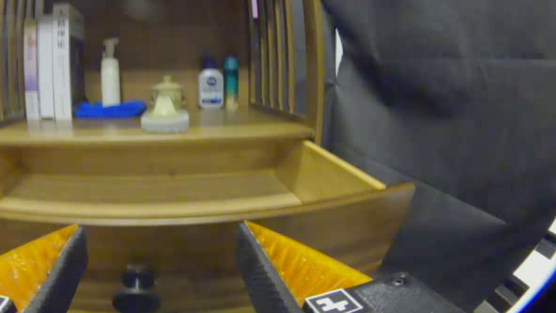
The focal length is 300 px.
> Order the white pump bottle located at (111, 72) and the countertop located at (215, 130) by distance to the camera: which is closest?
countertop
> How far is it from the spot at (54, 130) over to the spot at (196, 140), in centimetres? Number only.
23.2
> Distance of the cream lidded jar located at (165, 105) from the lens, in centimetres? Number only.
41.3
